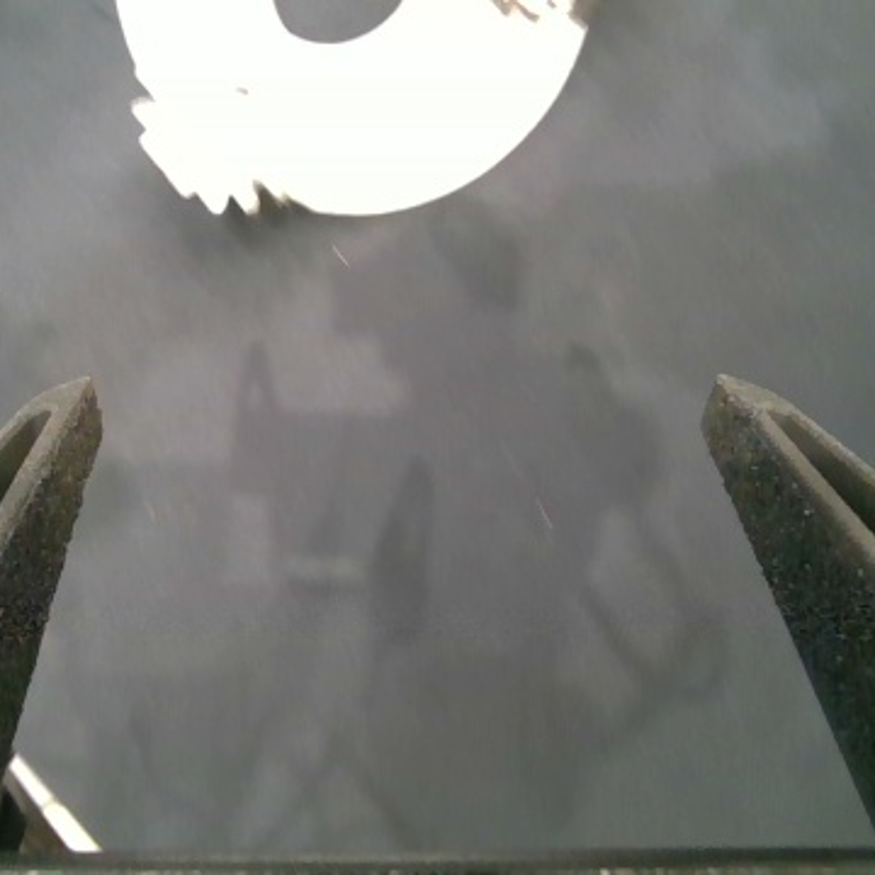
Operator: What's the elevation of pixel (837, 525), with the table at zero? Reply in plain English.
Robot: Its height is 164 millimetres.
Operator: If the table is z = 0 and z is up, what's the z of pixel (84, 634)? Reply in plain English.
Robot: It's 0 millimetres up.
